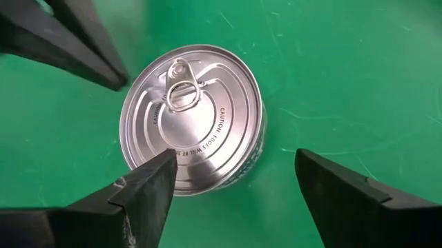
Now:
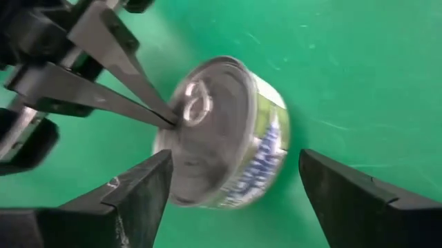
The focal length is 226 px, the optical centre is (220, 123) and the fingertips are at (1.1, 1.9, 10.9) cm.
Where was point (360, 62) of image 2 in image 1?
[322, 56]
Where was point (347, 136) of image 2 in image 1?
[303, 125]
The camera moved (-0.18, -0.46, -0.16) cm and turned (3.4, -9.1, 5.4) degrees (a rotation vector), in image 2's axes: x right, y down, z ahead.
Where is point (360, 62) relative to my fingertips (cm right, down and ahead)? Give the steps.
In image 1: (322, 56)
Lens distortion: small
Corrected for the turn = (322, 56) rotated by (-3.4, 9.1, -5.4) degrees = (360, 54)
Parallax in y = 54 - 62 = -8 px, too small to triangulate
Depth ≈ 13.5 cm
Right of the camera = (x - centre x) × depth / focal length = (360 - 220) × 13.5 / 226 = 8.4 cm
Down from the camera = (y - centre y) × depth / focal length = (62 - 123) × 13.5 / 226 = -3.6 cm
From the fingertips = (right, down, depth) - fingertips = (8.4, -3.6, 13.5) - (1.1, 1.9, 10.9) = (7.3, -5.5, 2.6) cm
Would the fingertips close on that exact spot? no
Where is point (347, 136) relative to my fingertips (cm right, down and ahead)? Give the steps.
In image 1: (303, 125)
Lens distortion: small
Corrected for the turn = (303, 125) rotated by (-3.4, 9.1, -5.4) degrees = (347, 129)
Parallax in y = 129 - 136 = -7 px, too small to triangulate
Depth ≈ 12.7 cm
Right of the camera = (x - centre x) × depth / focal length = (347 - 220) × 12.7 / 226 = 7.1 cm
Down from the camera = (y - centre y) × depth / focal length = (136 - 123) × 12.7 / 226 = 0.7 cm
From the fingertips = (right, down, depth) - fingertips = (7.1, 0.7, 12.7) - (1.1, 1.9, 10.9) = (6.0, -1.2, 1.8) cm
Would the fingertips close on that exact spot? no
